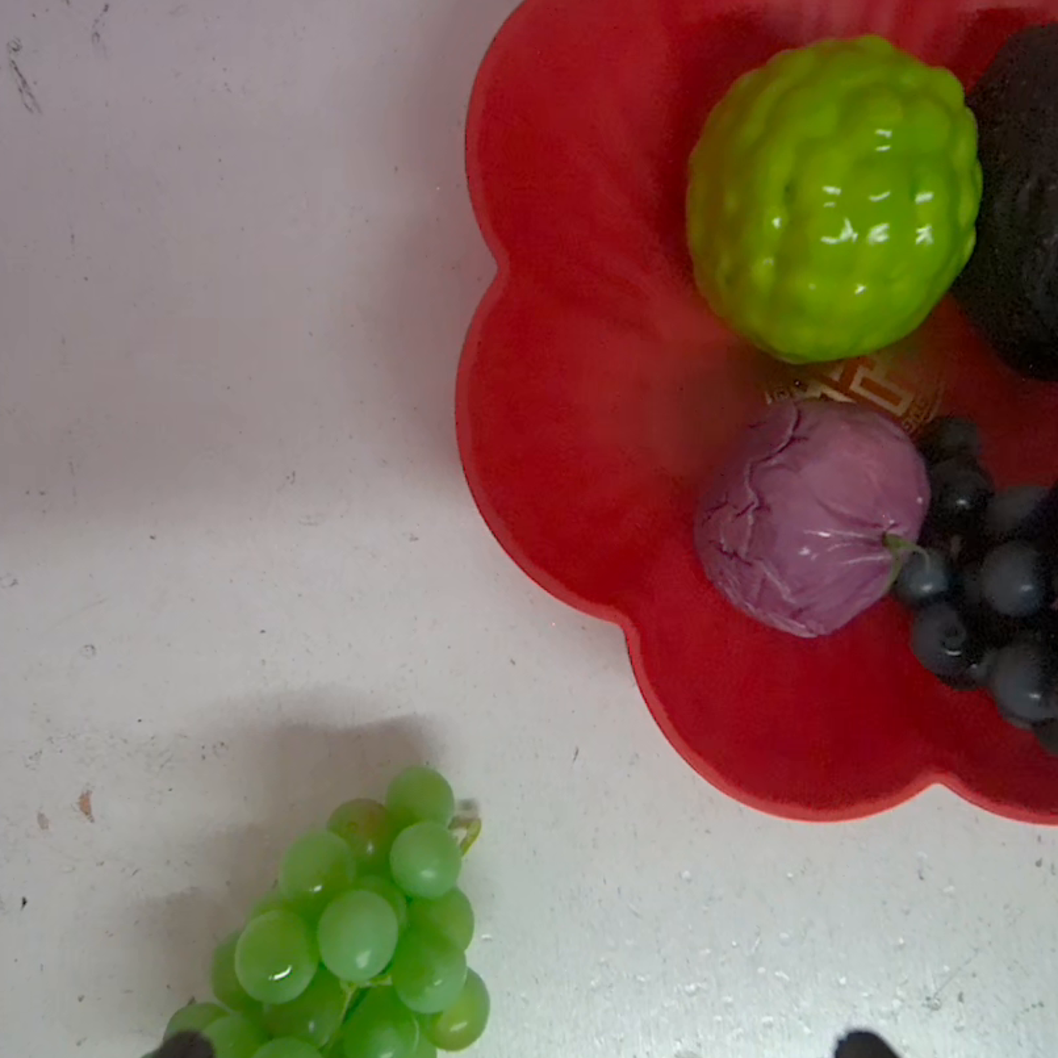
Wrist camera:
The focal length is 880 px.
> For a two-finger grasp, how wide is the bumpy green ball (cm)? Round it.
7 cm
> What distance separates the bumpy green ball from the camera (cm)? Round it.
21 cm
